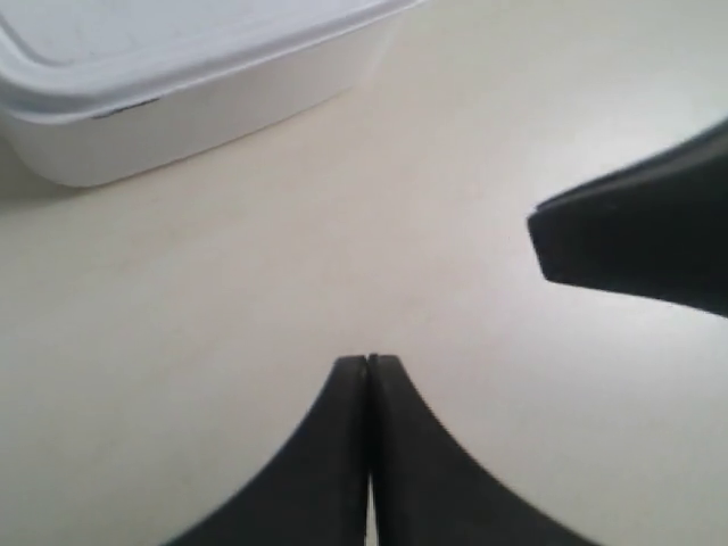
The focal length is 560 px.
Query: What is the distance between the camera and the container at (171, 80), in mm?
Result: 191 mm
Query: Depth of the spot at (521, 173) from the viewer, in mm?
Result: 314 mm
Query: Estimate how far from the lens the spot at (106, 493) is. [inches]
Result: 7.3 in
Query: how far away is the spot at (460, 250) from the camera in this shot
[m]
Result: 0.276 m
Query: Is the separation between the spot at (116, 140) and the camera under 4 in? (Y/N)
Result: N
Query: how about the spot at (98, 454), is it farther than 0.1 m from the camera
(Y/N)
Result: Y
